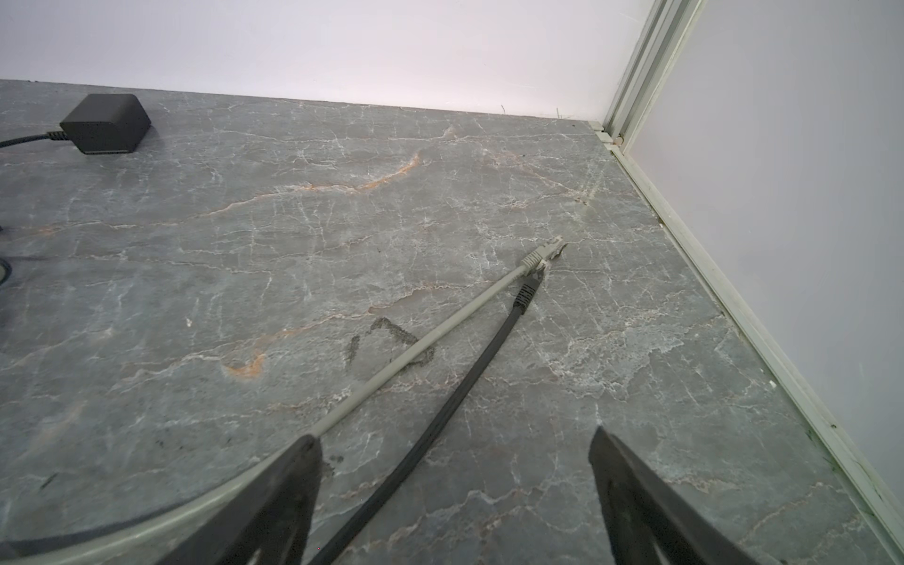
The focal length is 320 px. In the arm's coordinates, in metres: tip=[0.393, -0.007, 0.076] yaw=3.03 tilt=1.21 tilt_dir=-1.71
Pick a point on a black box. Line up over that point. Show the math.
Black box: at (108, 122)
Where the gripper would land: (442, 495)
Gap right in the picture ≈ -0.270 m
Gap up in the picture ≈ 0.225 m
Picture right, in the arm's axes = (cos(yaw), sin(yaw)) = (cos(3.03), sin(3.03)) = (-0.994, 0.111)
Picture up, in the arm's axes = (-sin(yaw), cos(yaw)) = (-0.111, -0.994)
Move = gap right · picture right + gap up · picture up = -0.270 · (-0.994, 0.111) + 0.225 · (-0.111, -0.994) = (0.243, -0.254) m
New position = tip + move = (0.393, -0.007) + (0.243, -0.254) = (0.636, -0.261) m
Distance to move = √(0.243² + (-0.254)²) = 0.352 m
Lined up before moving (within 0.02 m)? 0.352 ≥ 0.02, so no
